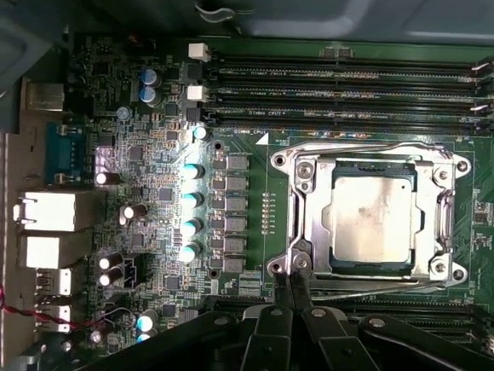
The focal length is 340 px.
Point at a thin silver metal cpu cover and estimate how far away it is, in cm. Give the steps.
Position in the image: (372, 209)
Edges: (365, 262), (371, 176)
Apparent size = √((371 - 365)² + (262 - 176)²) = 86 px
Physical size ≈ 4.3 cm
Depth = focal length × physical size / apparent size = 340 × 4.3 / 86 = 17.0 cm
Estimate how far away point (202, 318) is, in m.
0.105
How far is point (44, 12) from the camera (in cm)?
12.2
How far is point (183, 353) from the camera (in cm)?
9.1
